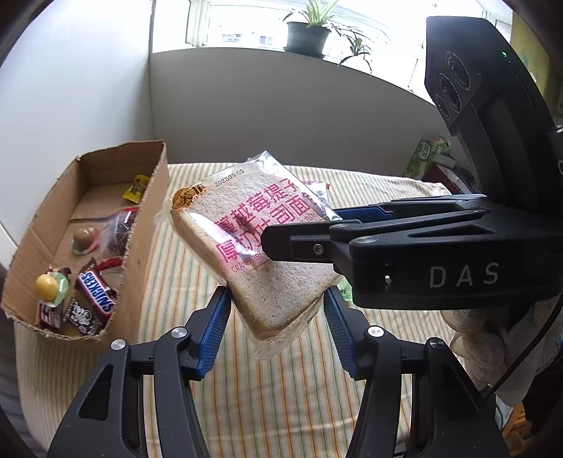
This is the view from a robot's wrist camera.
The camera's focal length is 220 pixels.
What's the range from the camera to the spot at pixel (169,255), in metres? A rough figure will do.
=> ~0.21 metres
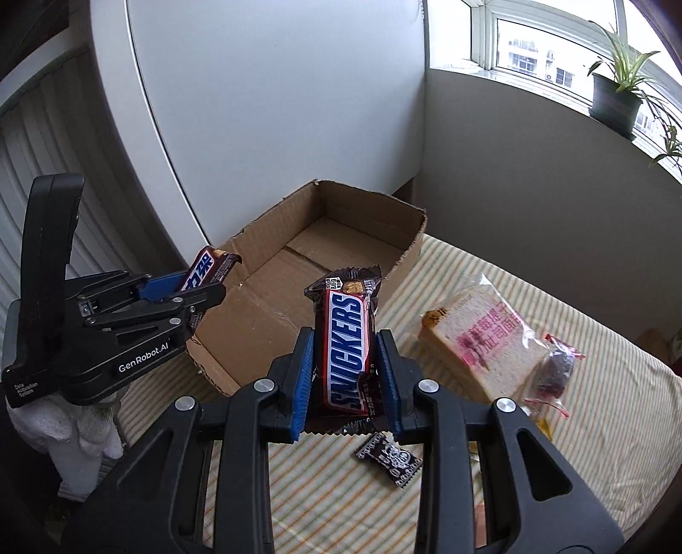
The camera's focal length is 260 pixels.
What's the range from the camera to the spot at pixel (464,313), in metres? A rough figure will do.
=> ~0.21 metres
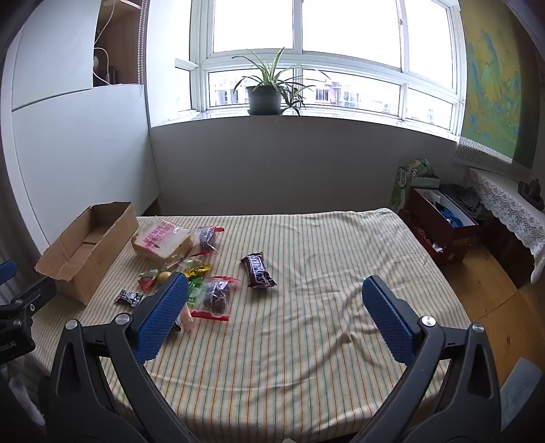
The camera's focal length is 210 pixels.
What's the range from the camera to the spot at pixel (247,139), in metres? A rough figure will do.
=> ~0.77 metres
